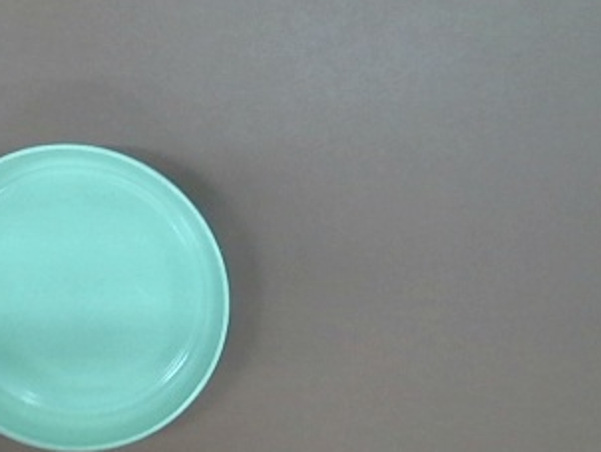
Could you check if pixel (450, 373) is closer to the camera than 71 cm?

Yep

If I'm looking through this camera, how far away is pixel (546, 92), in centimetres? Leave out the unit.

50.0

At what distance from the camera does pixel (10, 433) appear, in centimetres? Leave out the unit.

47.2

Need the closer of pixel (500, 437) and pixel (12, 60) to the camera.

pixel (12, 60)

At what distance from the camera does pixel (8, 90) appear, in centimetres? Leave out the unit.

46.6

